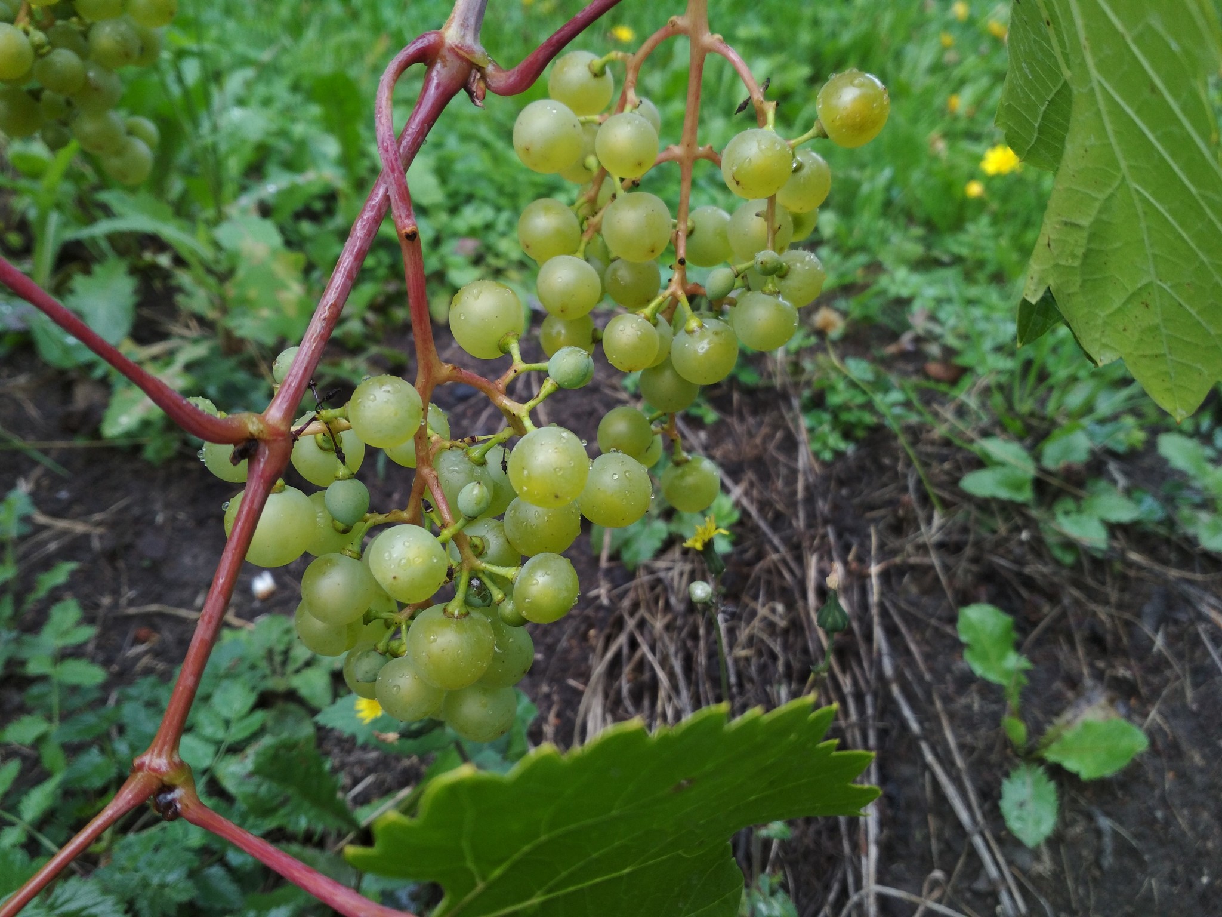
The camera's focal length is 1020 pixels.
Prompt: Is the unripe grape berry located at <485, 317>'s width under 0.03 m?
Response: yep

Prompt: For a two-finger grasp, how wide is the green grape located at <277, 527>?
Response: roughly 0.017 m

